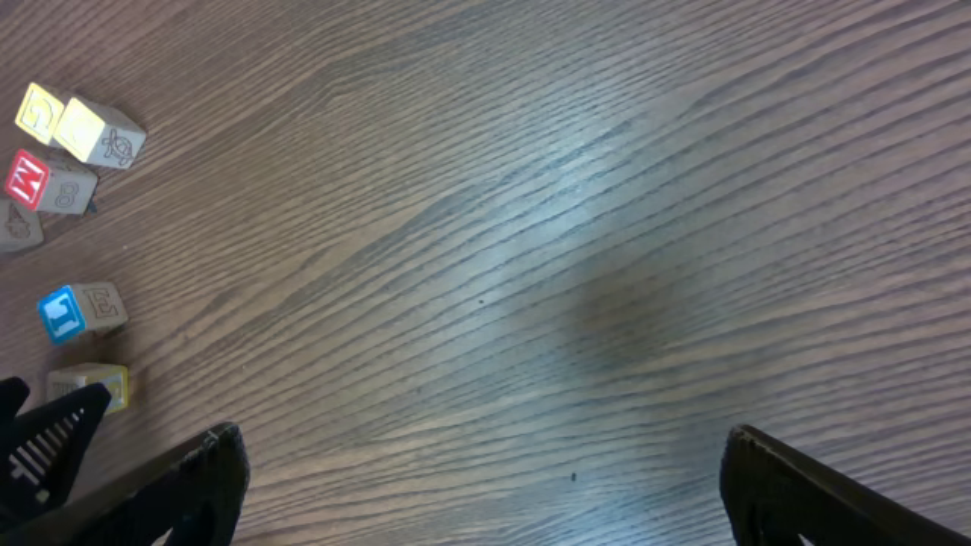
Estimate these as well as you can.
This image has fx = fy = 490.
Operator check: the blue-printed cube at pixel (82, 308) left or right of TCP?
Left.
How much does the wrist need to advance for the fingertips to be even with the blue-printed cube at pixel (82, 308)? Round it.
0.20 m.
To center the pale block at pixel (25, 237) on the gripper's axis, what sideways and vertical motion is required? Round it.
Left 0.32 m, down 0.05 m.
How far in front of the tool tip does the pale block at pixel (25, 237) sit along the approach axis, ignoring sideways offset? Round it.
0.24 m.
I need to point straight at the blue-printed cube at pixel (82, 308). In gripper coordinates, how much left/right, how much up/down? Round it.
Left 0.25 m, down 0.08 m.
